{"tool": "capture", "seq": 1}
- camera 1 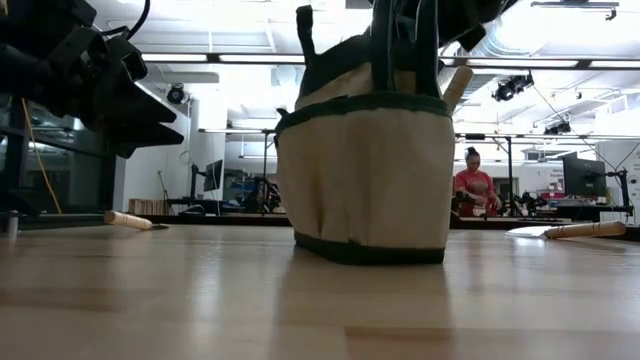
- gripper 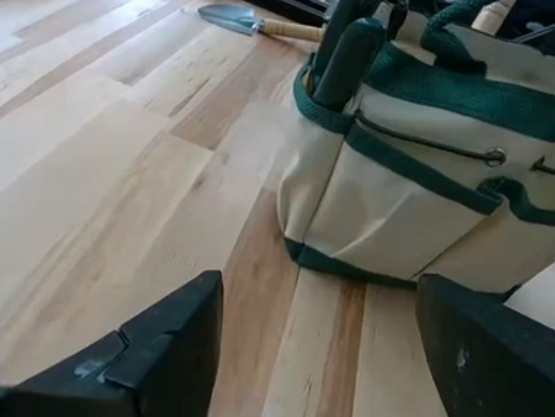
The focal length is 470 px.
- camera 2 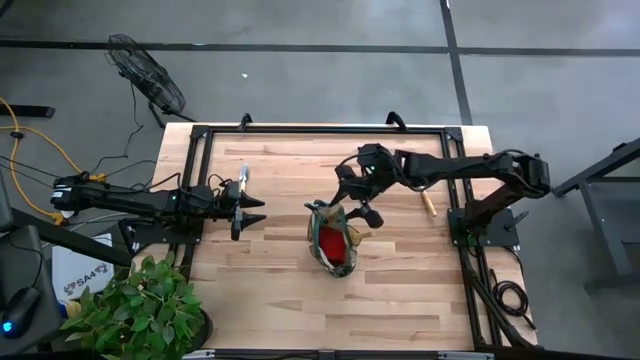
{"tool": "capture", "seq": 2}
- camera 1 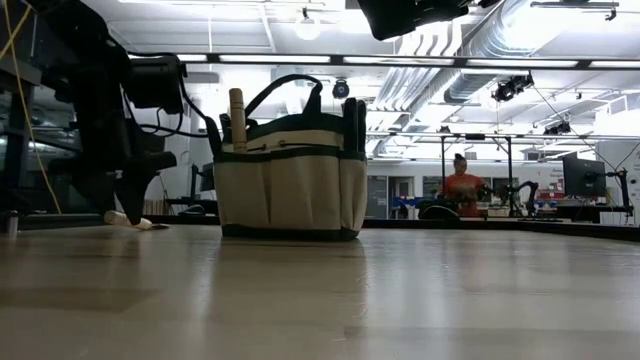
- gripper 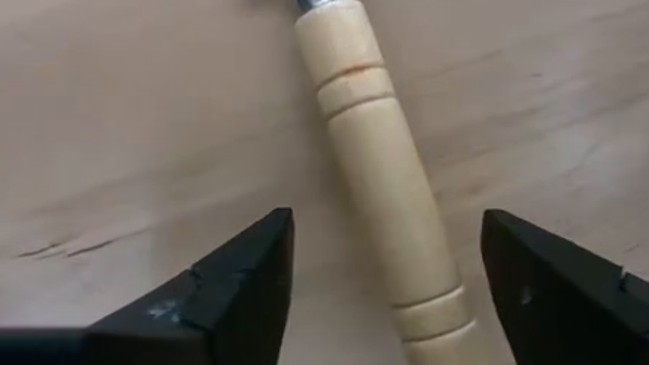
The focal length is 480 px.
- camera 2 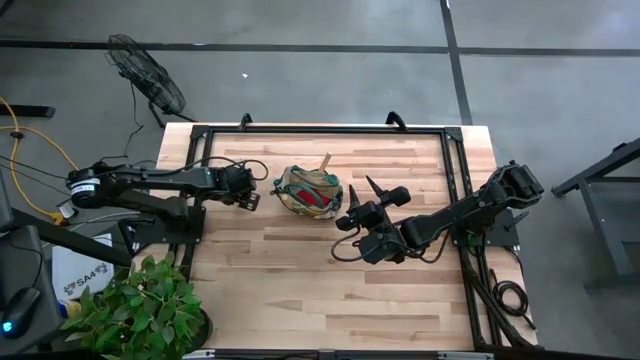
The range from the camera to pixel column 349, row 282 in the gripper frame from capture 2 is 13 cm.
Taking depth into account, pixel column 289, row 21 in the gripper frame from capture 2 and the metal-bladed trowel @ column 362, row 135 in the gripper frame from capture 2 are 4 cm apart.
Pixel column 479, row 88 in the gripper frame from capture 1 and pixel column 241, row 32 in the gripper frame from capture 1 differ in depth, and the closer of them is pixel column 479, row 88 in the gripper frame from capture 1.
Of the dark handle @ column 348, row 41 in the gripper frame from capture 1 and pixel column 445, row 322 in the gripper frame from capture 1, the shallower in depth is pixel column 445, row 322 in the gripper frame from capture 1.
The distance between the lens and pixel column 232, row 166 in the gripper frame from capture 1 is 37 cm.
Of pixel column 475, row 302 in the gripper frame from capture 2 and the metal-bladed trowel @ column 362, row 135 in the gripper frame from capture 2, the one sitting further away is pixel column 475, row 302 in the gripper frame from capture 2.
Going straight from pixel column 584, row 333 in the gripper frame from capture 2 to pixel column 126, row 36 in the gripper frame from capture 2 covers 12 cm.
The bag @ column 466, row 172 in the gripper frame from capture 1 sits 23 cm from the camera.
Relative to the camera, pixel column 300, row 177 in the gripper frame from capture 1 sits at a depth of 27 cm.
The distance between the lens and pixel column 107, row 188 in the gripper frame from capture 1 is 31 cm.
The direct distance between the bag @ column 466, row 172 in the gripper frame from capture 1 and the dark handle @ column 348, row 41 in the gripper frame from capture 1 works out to 9 cm.
